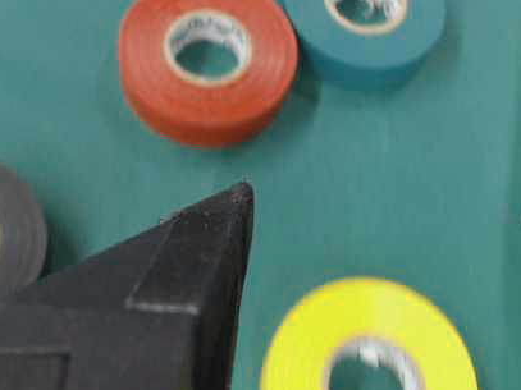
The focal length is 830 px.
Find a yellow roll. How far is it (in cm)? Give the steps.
Pixel: (421, 321)
Edge pixels: (264, 359), (471, 359)
Apparent size = 471 - 264 = 207 px
Physical size ≈ 7.4 cm
Distance = focal length × physical size / apparent size = 830 × 7.4 / 207 = 29.7 cm
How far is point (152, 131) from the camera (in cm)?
34.5
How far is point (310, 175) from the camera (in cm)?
34.3
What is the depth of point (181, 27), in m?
0.350
